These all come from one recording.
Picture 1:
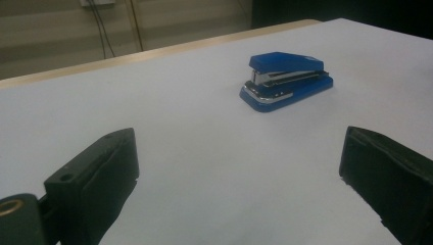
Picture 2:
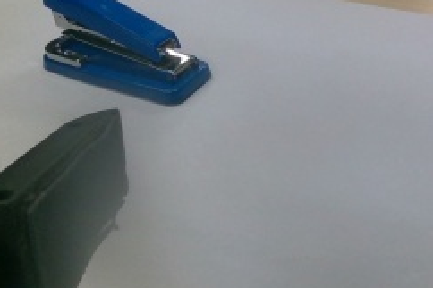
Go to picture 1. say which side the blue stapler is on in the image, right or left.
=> right
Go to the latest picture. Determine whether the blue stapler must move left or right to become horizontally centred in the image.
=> right
